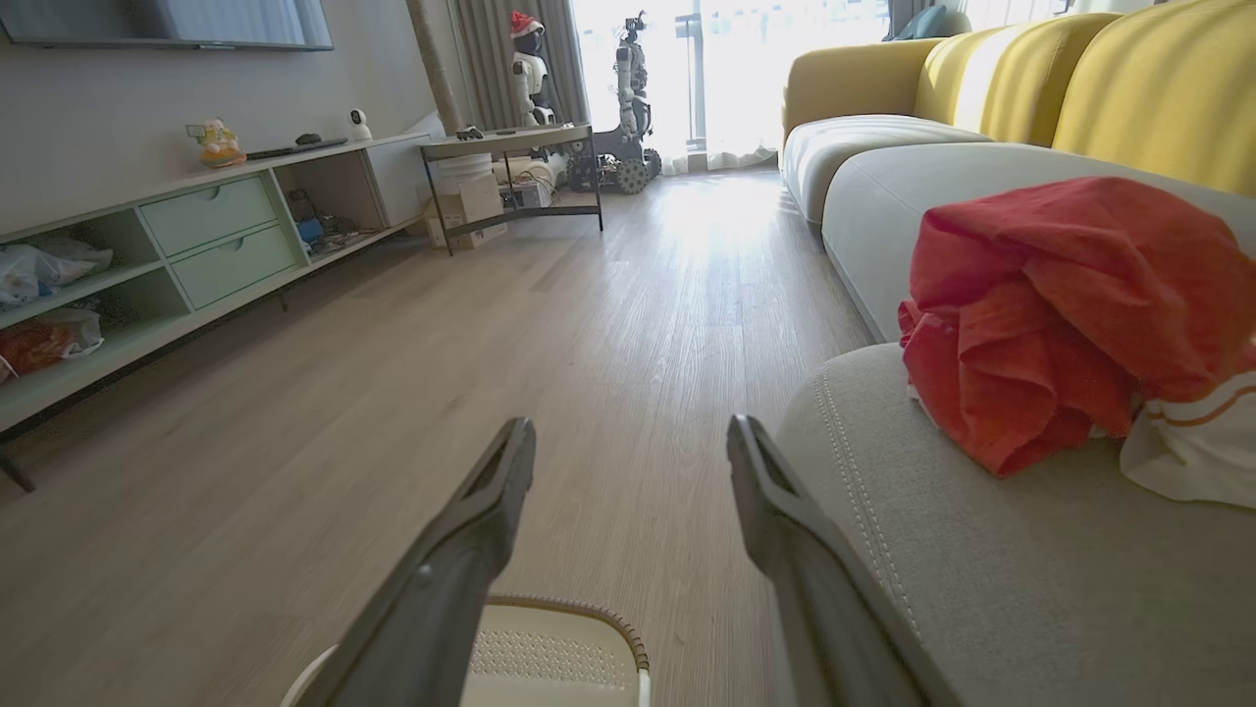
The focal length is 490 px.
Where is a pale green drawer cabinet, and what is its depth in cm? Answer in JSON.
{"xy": [212, 232], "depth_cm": 140.7}
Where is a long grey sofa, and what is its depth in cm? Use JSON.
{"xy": [884, 207], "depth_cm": 102.0}
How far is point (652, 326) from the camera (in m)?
1.372
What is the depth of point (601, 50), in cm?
345.1
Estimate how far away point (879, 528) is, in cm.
29.4
